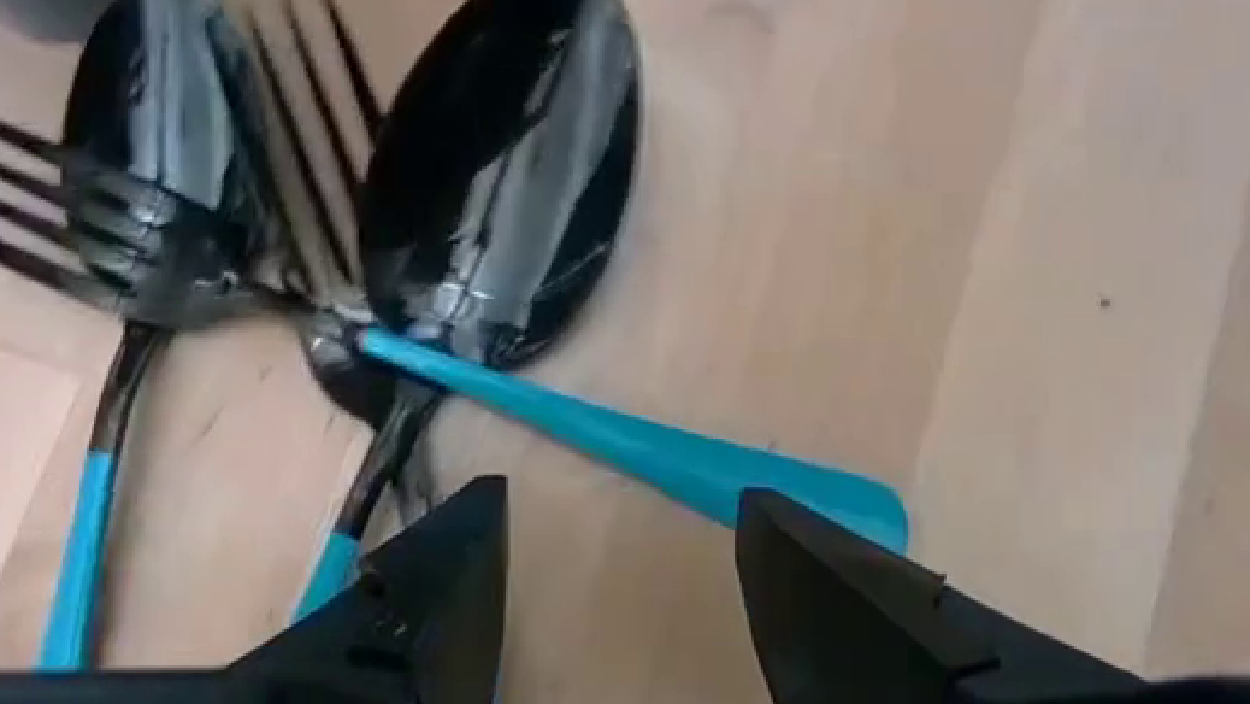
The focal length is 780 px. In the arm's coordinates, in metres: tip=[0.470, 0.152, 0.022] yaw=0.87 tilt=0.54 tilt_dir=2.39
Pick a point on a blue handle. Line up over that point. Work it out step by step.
Blue handle: pixel (632, 444)
Going straight down, the gripper lands at: (626, 532)
Error right in the picture: about 0.000 m
Error up in the picture: about 0.013 m
Picture right, in the arm's axes = (cos(yaw), sin(yaw)) = (cos(0.87), sin(0.87)) = (0.645, 0.764)
Picture up, in the arm's axes = (-sin(yaw), cos(yaw)) = (-0.764, 0.645)
Move = error right * picture right + error up * picture up = 0.000 * (0.645, 0.764) + 0.013 * (-0.764, 0.645) = (-0.010, 0.008) m
Target = tip + move = (0.470, 0.152) + (-0.010, 0.008) = (0.460, 0.160) m
Length of the move = sqrt((-0.010)^2 + 0.008^2) = 0.013 m
Lined up before moving (within 0.02 m)? 0.013 < 0.02, so yes
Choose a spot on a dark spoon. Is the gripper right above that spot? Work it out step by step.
Dark spoon: pixel (502, 169)
Going straight down, the gripper lands at: (626, 532)
Error right in the picture: about -0.020 m
Error up in the picture: about 0.050 m
Picture right, in the arm's axes = (cos(yaw), sin(yaw)) = (cos(0.87), sin(0.87)) = (0.645, 0.764)
Picture up, in the arm's axes = (-sin(yaw), cos(yaw)) = (-0.764, 0.645)
Move = error right * picture right + error up * picture up = -0.020 * (0.645, 0.764) + 0.050 * (-0.764, 0.645) = (-0.051, 0.017) m
Target = tip + move = (0.470, 0.152) + (-0.051, 0.017) = (0.419, 0.169) m
Length of the move = sqrt((-0.051)^2 + 0.017^2) = 0.054 m
Lined up (within 0.02 m)? 0.054 >= 0.02, so no
